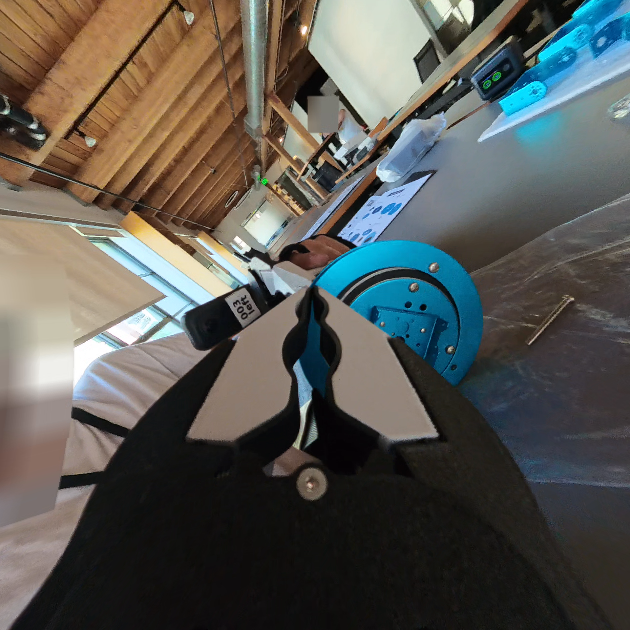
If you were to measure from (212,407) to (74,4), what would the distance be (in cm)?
430.4

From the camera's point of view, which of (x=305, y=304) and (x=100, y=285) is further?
(x=100, y=285)

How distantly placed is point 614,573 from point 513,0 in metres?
2.066

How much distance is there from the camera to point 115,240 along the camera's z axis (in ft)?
14.523

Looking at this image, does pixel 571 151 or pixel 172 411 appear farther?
pixel 571 151

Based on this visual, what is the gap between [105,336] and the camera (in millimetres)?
2520

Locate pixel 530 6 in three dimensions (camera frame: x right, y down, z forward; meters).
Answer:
(0.950, -1.360, 1.163)

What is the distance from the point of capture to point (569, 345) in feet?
0.480

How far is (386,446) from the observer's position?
0.063 meters

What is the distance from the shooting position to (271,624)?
0.120ft

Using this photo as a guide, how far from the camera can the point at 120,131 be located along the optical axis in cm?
375.3

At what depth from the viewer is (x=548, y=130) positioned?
0.304 metres

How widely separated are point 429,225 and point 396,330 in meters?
0.287

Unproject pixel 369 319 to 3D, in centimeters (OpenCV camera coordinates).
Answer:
(3.2, 0.2, 15.6)

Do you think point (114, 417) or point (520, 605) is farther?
point (114, 417)

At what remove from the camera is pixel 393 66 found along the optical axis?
487.2 centimetres

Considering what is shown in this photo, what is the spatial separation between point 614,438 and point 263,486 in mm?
150

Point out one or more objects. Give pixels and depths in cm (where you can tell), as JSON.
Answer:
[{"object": "printed sheet", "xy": [385, 208]}, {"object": "wrapped bag", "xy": [412, 146], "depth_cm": 64.0}, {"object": "blue disc", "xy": [416, 262], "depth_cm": 14.8}, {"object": "grey table", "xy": [494, 191], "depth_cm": 30.8}, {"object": "plastic sheet", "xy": [562, 426], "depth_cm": 12.6}, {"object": "long screw", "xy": [549, 318], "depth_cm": 16.3}]
